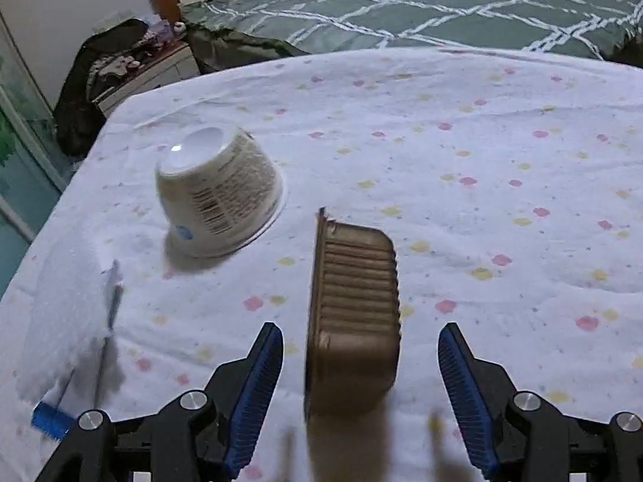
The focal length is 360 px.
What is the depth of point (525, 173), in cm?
21.0
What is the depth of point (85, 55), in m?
1.300
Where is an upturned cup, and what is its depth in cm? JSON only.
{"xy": [219, 192], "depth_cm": 19.7}
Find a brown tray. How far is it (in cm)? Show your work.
Pixel: (352, 303)
Opposite edges: (309, 313), (399, 320)
Size in pixels = sqrt((399 - 309)^2 + (320 - 313)^2) = 90 px
Physical size: about 2.8 cm
Distance = focal length * physical size / size in pixels = 360 * 2.8 / 90 = 11.2 cm
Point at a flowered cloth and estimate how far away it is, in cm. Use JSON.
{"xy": [539, 152], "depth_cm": 22.0}
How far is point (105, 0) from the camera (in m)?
1.366
